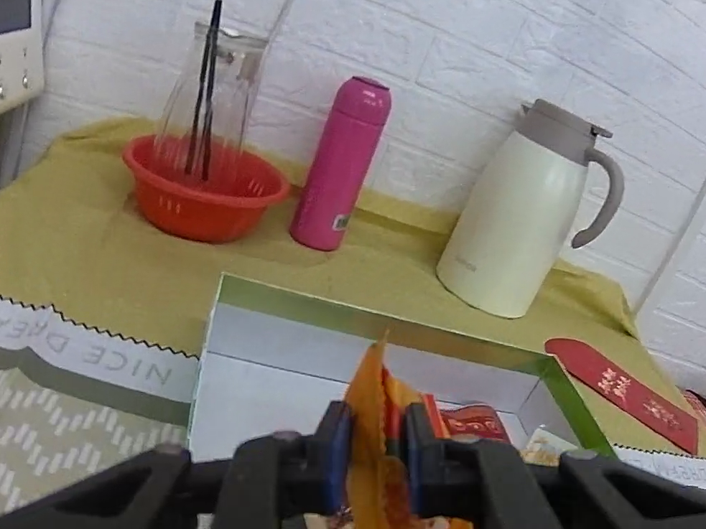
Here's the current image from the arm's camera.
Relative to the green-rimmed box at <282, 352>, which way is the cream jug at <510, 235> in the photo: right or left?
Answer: right
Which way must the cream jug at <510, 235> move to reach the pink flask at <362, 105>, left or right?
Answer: left
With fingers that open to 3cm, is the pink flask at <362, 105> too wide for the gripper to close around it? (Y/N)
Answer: Y
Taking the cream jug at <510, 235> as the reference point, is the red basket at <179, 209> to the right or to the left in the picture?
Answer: left
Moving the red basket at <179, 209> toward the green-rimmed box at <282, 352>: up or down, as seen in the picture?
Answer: down
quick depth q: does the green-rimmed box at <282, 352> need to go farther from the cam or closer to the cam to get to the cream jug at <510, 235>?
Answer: farther
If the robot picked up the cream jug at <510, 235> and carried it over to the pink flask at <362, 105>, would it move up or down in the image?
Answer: up
